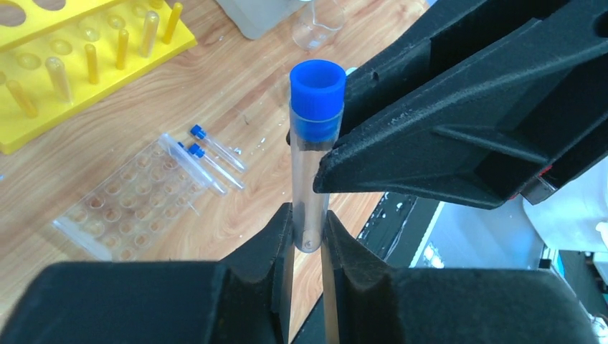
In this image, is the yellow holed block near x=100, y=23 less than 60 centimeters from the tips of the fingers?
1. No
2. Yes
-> 2. Yes
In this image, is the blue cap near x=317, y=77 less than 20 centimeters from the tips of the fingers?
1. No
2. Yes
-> 2. Yes
